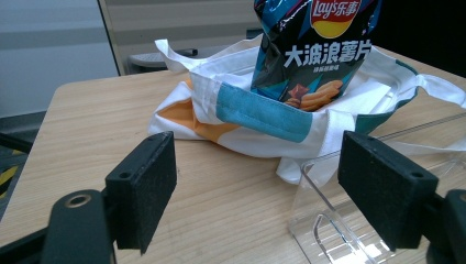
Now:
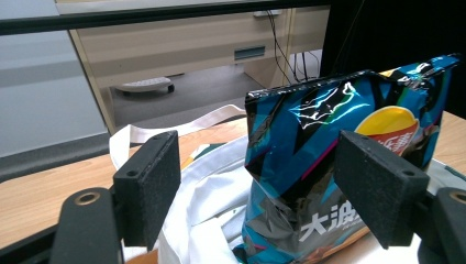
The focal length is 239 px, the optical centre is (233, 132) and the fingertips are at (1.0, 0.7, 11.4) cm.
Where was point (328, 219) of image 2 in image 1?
[302, 53]
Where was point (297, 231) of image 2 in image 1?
[282, 53]
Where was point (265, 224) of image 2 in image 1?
[264, 70]
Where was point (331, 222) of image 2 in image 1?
[305, 57]
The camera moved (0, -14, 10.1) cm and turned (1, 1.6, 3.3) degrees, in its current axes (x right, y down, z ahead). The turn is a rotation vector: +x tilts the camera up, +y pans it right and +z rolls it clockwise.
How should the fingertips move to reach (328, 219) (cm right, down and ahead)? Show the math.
Same point in image 1: (302, 53)
Lens distortion: small
Without the rotation = (302, 53) rotated by (-1, -1.6, -3.3) degrees = (290, 55)
Parallax in y = 55 − 219 = -164 px
Pixels from centre = 55 − 132 = -77 px
Depth = (focal length × move down − pixels from centre × move ahead) / parallax = (239 × (-14) − (-77) × 10.1) / (-164) = (-3346 − (-777.7)) / (-164) = -2568.3 / (-164) = 15.7 cm
Right of the camera = (x − centre x) × depth / focal length = (328 − 233) × 15.7 / 239 = 6.2 cm
Down from the camera = (y − centre y) × depth / focal length = (219 − 132) × 15.7 / 239 = 5.7 cm
From the fingertips = (right, down, depth) − fingertips = (6.2, 5.7, 15.7) − (1.0, 0.7, 11.4) = (5.2, 5.0, 4.3) cm
Between the fingers? no
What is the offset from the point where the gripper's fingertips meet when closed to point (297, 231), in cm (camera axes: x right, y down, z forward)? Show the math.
Same point in image 1: (282, 53)
Lens distortion: small
Without the rotation = (282, 53) rotated by (-1, -1.6, -3.3) degrees = (270, 56)
Parallax in y = 56 − 231 = -175 px
Pixels from centre = 56 − 132 = -76 px
Depth = (focal length × move down − pixels from centre × move ahead) / parallax = (239 × (-14) − (-76) × 10.1) / (-175) = (-3346 − (-767.6)) / (-175) = -2578.4 / (-175) = 14.7 cm
Right of the camera = (x − centre x) × depth / focal length = (297 − 233) × 14.7 / 239 = 3.9 cm
Down from the camera = (y − centre y) × depth / focal length = (231 − 132) × 14.7 / 239 = 6.1 cm
From the fingertips = (right, down, depth) − fingertips = (3.9, 6.1, 14.7) − (1.0, 0.7, 11.4) = (2.9, 5.4, 3.3) cm
Between the fingers? no
